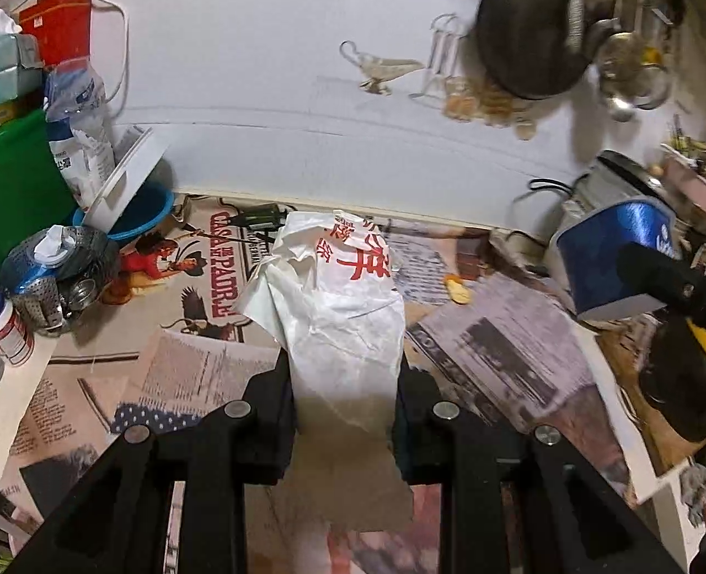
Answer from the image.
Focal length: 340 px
Quick sanity check: the point at 248,144 more than 26 cm out from the camera?
[A] Yes
[B] No
A

The point at 144,402 or the point at 335,158: which one is nearer the camera?
[A] the point at 335,158
[B] the point at 144,402
B

How far back from the lens is the point at 121,277?
[A] 77.6 cm
[B] 40.9 cm
[C] 21.5 cm
[D] 11.3 cm
B

Which has the lower depth value, the point at 577,26 or the point at 257,171?
[A] the point at 577,26
[B] the point at 257,171
A

Check whether the distance from the camera to the point at 554,313 exceeds 100 cm.
[A] Yes
[B] No
B

